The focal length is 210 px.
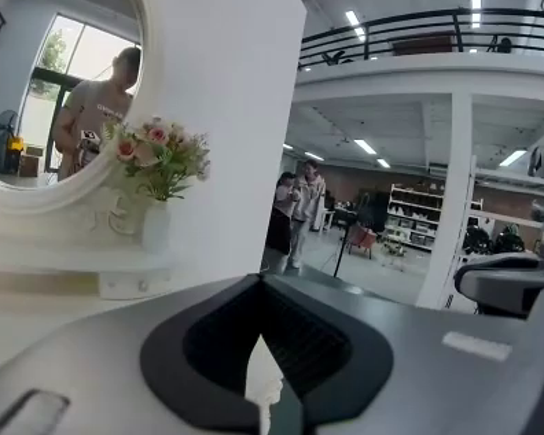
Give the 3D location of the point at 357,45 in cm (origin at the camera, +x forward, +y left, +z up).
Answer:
(230.4, -133.1, 245.0)

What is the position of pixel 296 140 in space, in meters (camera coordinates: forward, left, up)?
(3.984, -0.504, 1.543)

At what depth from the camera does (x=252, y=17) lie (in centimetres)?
54.9

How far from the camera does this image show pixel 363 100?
249.0 cm

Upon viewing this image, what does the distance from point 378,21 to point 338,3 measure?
172.6 centimetres

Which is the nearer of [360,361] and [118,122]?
[360,361]

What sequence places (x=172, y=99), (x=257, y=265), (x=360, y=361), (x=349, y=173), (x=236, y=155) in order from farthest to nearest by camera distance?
(x=349, y=173) > (x=257, y=265) > (x=236, y=155) > (x=172, y=99) > (x=360, y=361)

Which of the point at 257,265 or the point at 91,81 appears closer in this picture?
the point at 91,81

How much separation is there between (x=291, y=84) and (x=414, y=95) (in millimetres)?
2110

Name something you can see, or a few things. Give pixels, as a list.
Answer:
- small knobbed shelf [21,266]
- mirror [41,80]

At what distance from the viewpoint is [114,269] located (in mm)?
341

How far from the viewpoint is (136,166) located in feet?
1.127

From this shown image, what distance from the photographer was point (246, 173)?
30.19 inches

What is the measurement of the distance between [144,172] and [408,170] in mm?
6163

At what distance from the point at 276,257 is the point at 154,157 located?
8.796ft

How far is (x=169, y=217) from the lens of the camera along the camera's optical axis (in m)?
0.450

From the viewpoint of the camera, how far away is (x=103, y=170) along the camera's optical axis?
1.178 ft

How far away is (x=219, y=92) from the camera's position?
0.562 meters
